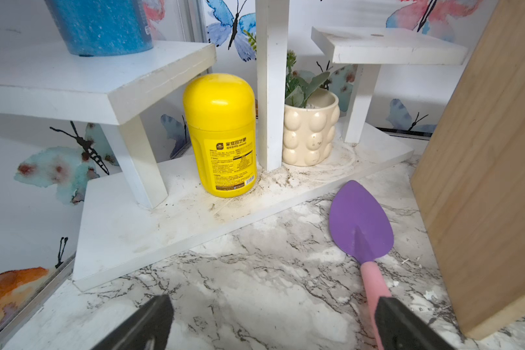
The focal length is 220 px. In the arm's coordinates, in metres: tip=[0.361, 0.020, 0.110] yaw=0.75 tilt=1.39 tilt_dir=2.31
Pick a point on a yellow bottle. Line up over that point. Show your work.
Yellow bottle: pixel (219, 99)
Where the gripper would land: below the image
Offset right in the image: about -0.050 m
Offset up in the image: about 0.157 m
Image right, in the arm's axes = (cos(yaw), sin(yaw)) = (cos(0.75), sin(0.75)) = (0.732, 0.682)
Image up, in the arm's axes = (-sin(yaw), cos(yaw)) = (-0.682, 0.732)
Move = offset right * image right + offset up * image up = -0.050 * (0.732, 0.682) + 0.157 * (-0.682, 0.732) = (-0.144, 0.081) m
New position = tip + move = (0.361, 0.020) + (-0.144, 0.081) = (0.217, 0.101) m
Distance to move = sqrt((-0.144)^2 + 0.081^2) = 0.165 m
Lined up already (within 0.02 m)? 0.165 >= 0.02, so no
